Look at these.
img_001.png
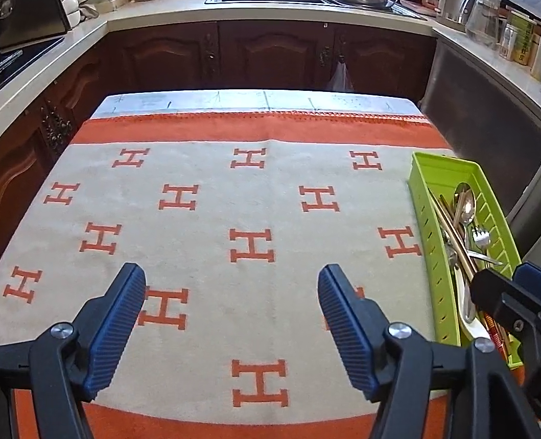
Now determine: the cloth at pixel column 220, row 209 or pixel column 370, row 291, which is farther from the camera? the cloth at pixel column 220, row 209
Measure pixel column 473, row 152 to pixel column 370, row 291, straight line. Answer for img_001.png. 73.0 centimetres
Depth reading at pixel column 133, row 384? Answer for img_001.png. 22.8 centimetres
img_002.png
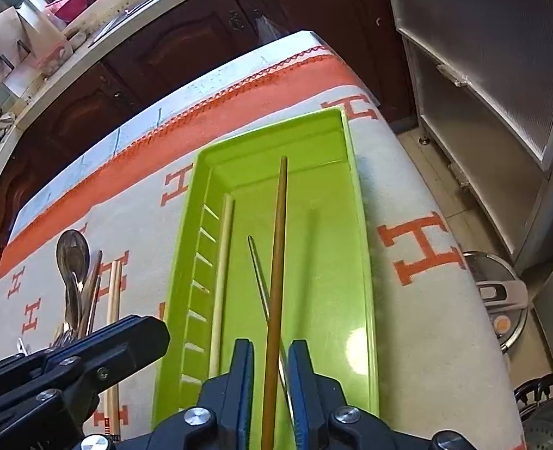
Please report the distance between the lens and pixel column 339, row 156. 24.9 centimetres
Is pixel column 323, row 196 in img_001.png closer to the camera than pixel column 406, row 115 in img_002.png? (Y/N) Y
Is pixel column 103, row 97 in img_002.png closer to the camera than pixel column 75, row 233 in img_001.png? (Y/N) N
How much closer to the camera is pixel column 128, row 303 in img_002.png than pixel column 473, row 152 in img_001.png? 50.7 centimetres
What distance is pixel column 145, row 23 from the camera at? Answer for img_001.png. 76.1 centimetres
